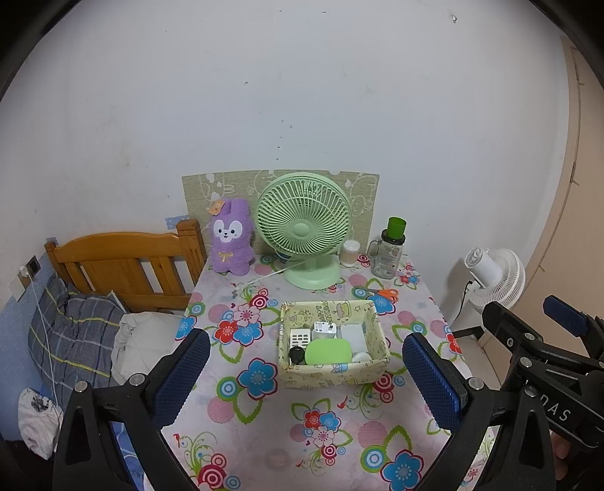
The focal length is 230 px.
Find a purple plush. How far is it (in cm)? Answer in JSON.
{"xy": [231, 227], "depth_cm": 63.2}
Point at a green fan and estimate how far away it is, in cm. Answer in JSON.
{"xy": [302, 212], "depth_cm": 46.2}
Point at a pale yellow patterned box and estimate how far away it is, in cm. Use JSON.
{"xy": [296, 314], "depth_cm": 49.0}
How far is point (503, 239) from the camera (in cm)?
81.6
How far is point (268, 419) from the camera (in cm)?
36.0
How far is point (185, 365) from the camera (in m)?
0.08
